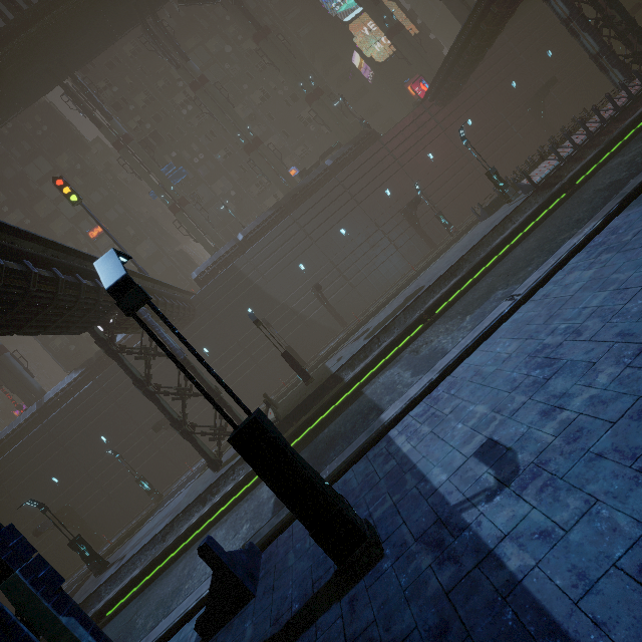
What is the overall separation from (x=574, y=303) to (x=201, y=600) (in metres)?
10.5

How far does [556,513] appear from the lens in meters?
3.10

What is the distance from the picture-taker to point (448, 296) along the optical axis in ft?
51.6

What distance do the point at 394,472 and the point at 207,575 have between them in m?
9.02

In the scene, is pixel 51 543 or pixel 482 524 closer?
pixel 482 524

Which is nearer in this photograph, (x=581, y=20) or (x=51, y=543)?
(x=581, y=20)

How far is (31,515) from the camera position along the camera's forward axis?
29141 mm

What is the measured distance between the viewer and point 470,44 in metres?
26.2

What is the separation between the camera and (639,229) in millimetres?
6320

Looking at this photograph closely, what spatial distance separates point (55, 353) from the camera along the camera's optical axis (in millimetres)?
38750

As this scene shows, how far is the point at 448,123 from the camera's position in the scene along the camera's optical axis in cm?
3325

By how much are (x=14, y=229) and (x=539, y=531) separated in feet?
52.5

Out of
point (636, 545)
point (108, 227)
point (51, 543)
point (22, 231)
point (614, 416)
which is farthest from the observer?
point (108, 227)

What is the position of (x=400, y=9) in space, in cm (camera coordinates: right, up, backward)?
(1090, 4257, -4388)

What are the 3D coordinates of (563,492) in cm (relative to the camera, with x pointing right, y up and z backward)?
(242, -171, -321)

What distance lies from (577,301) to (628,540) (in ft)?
14.7

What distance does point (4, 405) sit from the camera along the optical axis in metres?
64.9

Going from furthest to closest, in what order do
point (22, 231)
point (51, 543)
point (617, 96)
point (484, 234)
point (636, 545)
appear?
point (51, 543)
point (617, 96)
point (484, 234)
point (22, 231)
point (636, 545)

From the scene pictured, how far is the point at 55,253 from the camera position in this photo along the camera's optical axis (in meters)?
13.5

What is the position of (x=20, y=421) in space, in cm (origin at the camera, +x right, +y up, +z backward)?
(-2774, -931, -2964)

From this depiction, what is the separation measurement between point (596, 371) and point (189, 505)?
17.9 metres

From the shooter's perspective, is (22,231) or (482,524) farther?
(22,231)

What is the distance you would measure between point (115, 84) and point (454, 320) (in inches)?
1996
